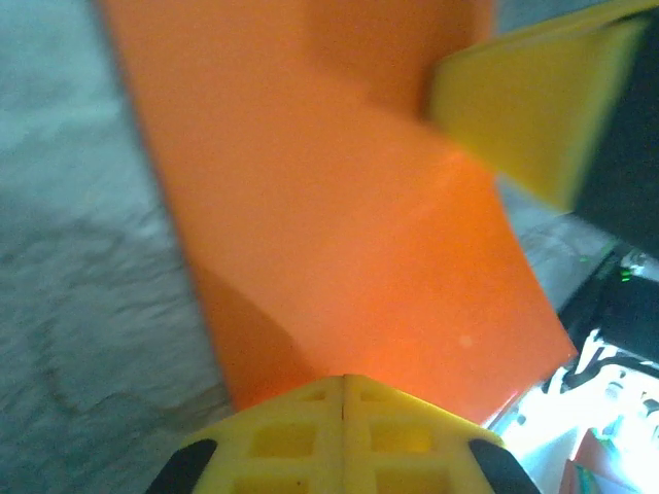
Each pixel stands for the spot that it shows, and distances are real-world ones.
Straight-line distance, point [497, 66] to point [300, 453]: 3.3 inches.
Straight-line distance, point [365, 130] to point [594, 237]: 10.1 inches.
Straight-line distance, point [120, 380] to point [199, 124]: 1.7 inches.
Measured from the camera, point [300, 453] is 2.9 inches away.
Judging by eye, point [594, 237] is 10.8 inches from the camera.
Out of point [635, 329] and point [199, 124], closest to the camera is point [199, 124].
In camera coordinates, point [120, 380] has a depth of 2.6 inches.
